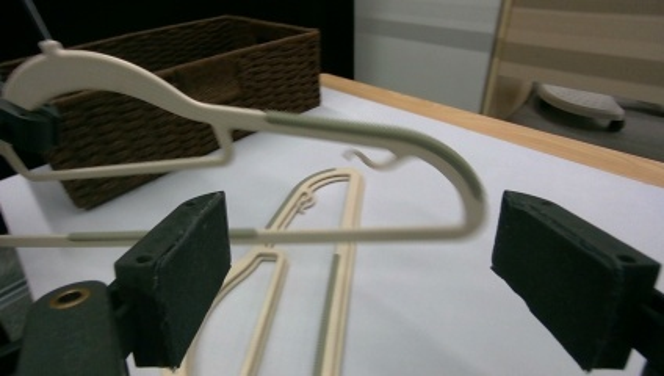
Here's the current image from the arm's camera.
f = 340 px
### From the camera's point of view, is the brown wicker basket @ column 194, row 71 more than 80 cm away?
No.

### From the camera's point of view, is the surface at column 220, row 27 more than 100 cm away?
No.

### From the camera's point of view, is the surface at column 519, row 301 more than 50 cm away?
No.

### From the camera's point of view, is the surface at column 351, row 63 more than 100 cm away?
Yes.

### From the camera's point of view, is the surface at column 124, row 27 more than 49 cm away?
Yes.

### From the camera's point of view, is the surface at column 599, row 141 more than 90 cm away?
Yes.

